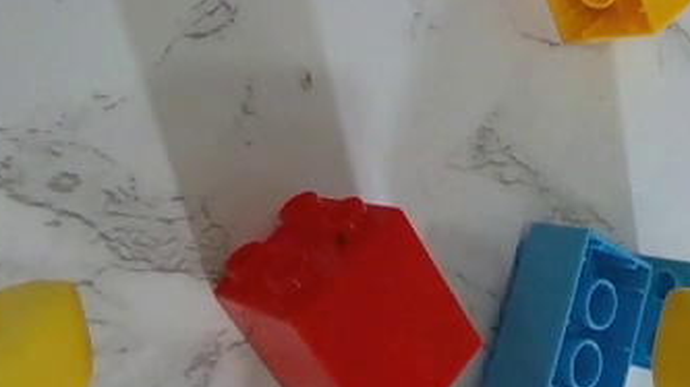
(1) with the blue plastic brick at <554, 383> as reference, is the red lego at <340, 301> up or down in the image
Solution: up
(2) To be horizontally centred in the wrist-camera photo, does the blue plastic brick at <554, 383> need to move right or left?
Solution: left
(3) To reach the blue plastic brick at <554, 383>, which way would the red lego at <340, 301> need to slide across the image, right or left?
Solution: right
